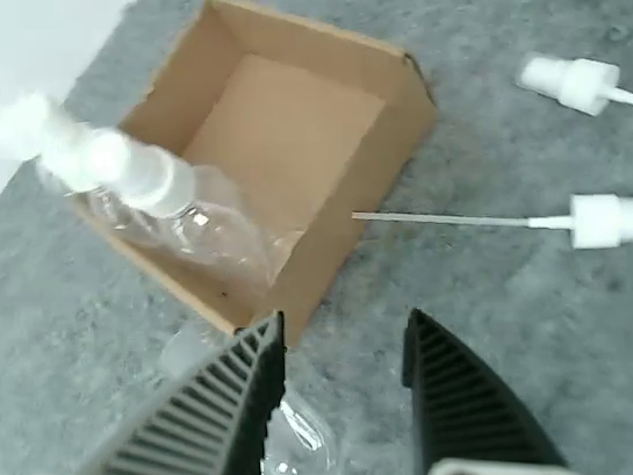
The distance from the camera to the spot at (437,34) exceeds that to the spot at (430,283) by 58mm.
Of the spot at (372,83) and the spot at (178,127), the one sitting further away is the spot at (178,127).
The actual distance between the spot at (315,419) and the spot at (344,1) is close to 300mm.
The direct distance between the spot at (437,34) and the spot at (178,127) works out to 201mm.
